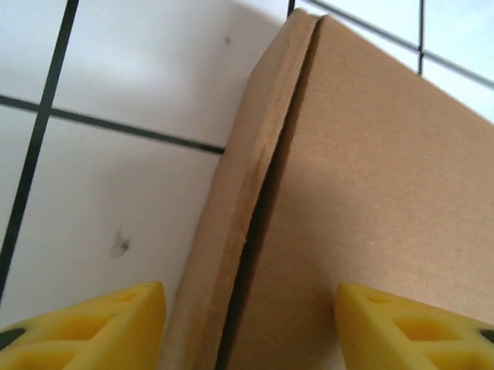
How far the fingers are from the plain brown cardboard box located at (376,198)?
2.2 in.

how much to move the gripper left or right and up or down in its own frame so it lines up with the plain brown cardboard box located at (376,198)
Right 1.8 in and up 0.8 in.

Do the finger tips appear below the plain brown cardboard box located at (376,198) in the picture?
Yes.

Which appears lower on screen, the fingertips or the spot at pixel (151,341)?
The spot at pixel (151,341).

